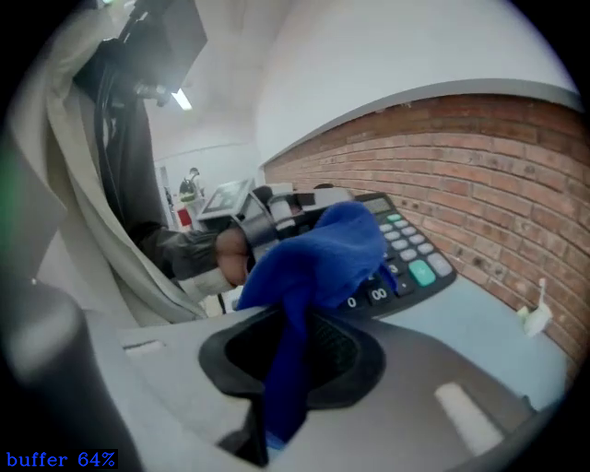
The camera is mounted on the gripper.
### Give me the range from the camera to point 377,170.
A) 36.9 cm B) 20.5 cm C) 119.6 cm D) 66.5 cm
D

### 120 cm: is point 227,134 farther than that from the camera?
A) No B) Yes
B

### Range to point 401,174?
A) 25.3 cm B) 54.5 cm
B

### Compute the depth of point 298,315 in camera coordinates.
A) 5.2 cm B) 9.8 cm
B

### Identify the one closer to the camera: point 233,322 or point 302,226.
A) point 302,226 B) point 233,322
B

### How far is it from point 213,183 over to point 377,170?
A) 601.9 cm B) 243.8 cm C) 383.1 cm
C

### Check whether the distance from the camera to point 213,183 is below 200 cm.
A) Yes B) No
B

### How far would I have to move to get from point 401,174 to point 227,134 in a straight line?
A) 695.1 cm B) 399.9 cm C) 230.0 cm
B

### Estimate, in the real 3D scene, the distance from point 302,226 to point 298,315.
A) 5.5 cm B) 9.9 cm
B

